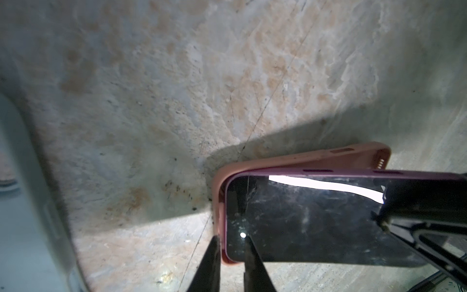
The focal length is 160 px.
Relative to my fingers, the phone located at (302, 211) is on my right.
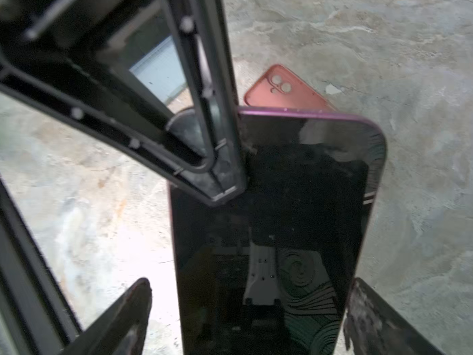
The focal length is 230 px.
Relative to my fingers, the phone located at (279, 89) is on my right.
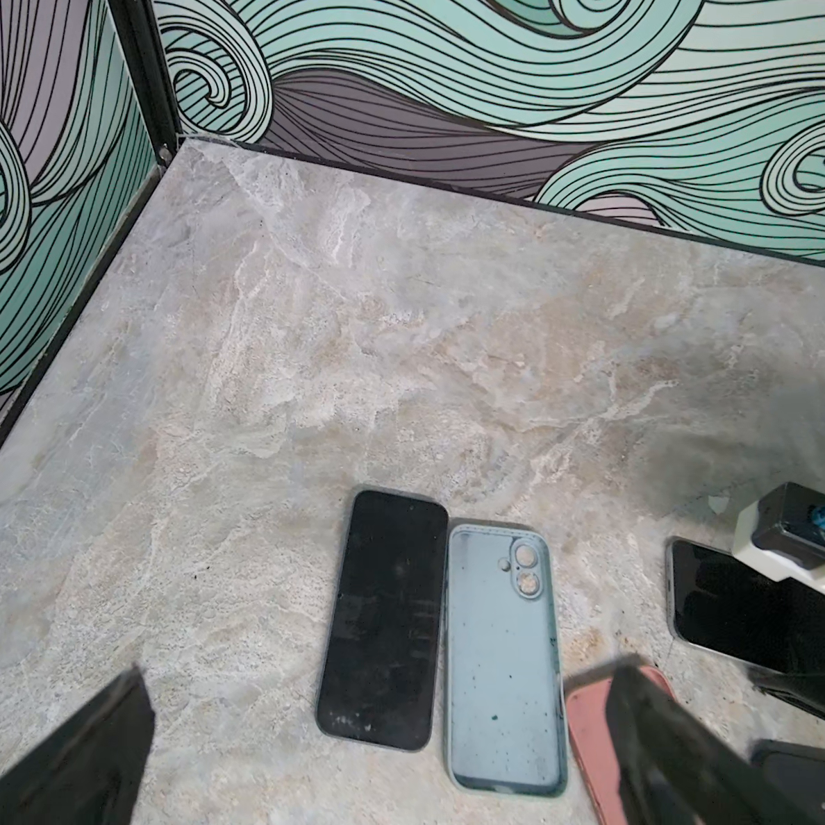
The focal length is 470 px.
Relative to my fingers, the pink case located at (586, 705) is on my right.
